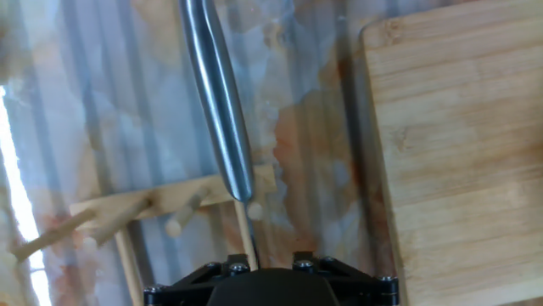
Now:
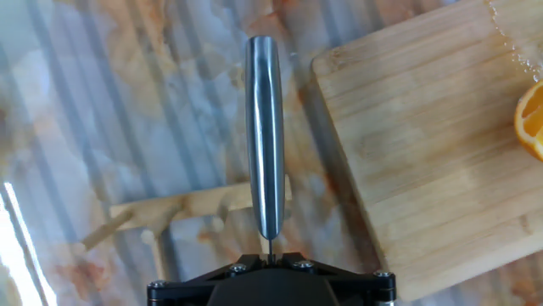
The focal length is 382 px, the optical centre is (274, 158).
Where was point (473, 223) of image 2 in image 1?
[511, 245]
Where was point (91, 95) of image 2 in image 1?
[101, 28]
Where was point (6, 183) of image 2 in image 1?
out of view
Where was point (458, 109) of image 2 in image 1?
[521, 113]
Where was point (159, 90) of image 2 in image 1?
[179, 35]
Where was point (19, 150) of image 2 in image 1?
[12, 77]
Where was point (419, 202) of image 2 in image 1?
[455, 212]
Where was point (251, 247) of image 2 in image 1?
hidden
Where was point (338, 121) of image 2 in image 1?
[381, 105]
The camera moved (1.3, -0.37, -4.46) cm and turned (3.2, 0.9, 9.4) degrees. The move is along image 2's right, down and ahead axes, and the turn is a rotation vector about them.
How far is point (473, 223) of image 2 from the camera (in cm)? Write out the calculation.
In image 1: (511, 245)
Lens distortion: small
Corrected for the turn = (511, 245) rotated by (-3.2, -0.9, -9.4) degrees = (518, 227)
Parallax in x = 518 - 473 = 45 px
Pixels from centre = 518 - 274 = 244 px
Depth = (focal length · move right - pixels from centre · move ahead) / parallax = (382 · 1.3 - 244 · (-4.46)) / 45 = (496.6 - (-1088.24)) / 45 = 1584.84 / 45 = 35.2 cm
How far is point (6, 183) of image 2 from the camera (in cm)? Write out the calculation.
In image 1: out of view, so can't triangulate
Depth by eye ≈ 34.0 cm
